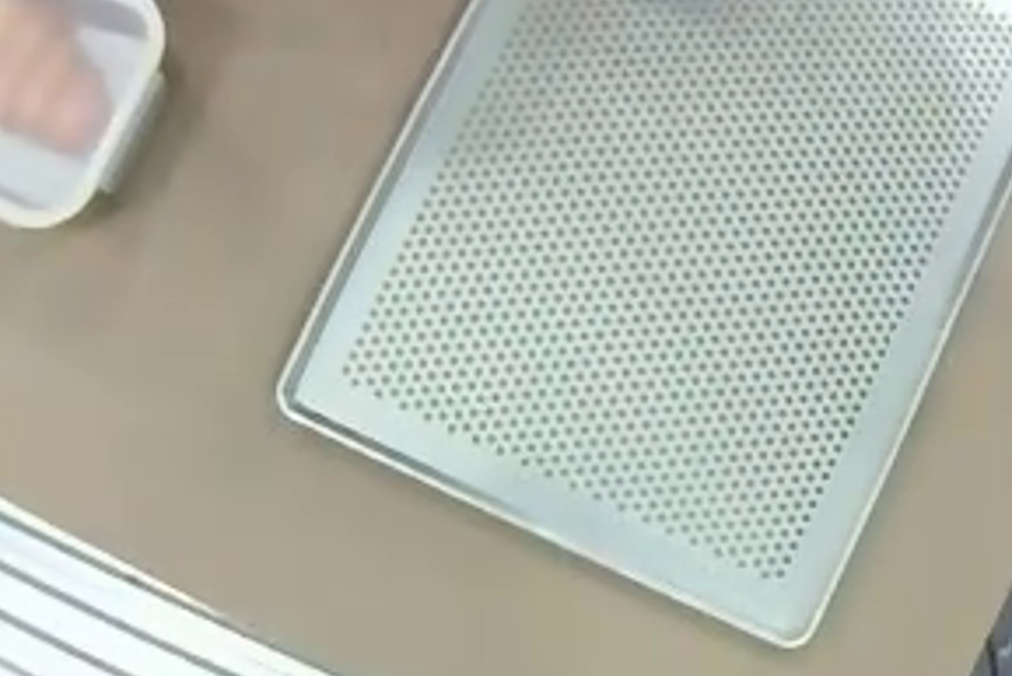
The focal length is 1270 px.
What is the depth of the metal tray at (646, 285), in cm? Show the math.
True size ≈ 30.7 cm
Edge pixels: (433, 80), (949, 324)
Size in pixels = sqrt((949 - 433)^2 + (324 - 80)^2) = 571 px
Distance = focal length * true size / size in pixels = 1270 * 30.7 / 571 = 68.3 cm
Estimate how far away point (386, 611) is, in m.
0.65
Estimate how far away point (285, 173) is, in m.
0.64
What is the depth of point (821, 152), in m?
0.67
